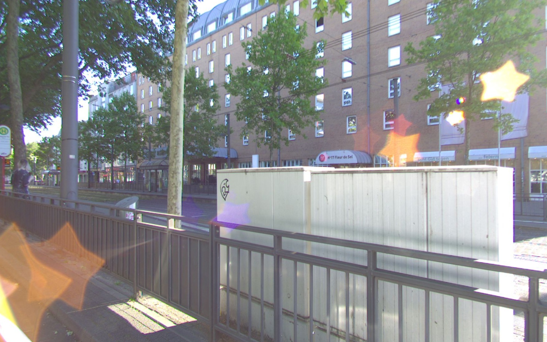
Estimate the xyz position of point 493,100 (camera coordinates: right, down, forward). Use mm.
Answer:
(8811, -2732, 13158)

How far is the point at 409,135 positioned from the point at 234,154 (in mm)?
23056

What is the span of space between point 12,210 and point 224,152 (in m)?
16.7

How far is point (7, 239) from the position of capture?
24.7ft

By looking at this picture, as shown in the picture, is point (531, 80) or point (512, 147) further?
point (512, 147)

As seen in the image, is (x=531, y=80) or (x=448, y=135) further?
(x=448, y=135)

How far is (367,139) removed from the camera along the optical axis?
31.1m

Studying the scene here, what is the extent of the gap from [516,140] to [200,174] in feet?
130

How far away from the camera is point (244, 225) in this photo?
11.3 meters

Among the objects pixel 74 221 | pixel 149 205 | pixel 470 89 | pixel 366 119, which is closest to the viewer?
pixel 74 221

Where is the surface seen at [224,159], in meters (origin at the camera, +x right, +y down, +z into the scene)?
(-3.70, -0.85, 24.90)

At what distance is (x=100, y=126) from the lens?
1790 inches

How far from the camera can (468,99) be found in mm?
13799

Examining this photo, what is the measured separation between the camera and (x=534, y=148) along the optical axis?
22.3 metres

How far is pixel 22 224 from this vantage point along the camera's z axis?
25.2 feet

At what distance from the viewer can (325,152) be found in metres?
31.0

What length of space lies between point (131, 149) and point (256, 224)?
96.3 ft

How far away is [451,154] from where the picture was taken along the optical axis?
25.8m

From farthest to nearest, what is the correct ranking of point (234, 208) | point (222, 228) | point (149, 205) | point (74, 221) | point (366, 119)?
1. point (366, 119)
2. point (149, 205)
3. point (234, 208)
4. point (222, 228)
5. point (74, 221)

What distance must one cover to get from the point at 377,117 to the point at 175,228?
2502 centimetres

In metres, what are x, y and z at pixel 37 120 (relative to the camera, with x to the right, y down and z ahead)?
(-28.23, -5.88, 39.48)

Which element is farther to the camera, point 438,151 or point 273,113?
point 438,151

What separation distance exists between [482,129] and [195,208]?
2152 centimetres
